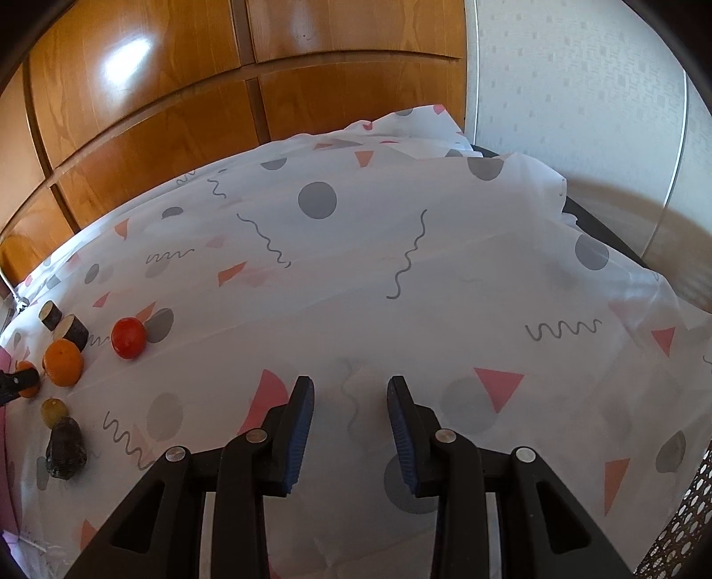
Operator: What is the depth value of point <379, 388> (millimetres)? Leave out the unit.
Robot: 128
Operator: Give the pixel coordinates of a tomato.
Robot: <128, 337>
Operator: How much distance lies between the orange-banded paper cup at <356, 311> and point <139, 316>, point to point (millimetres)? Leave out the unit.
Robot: orange-banded paper cup not found
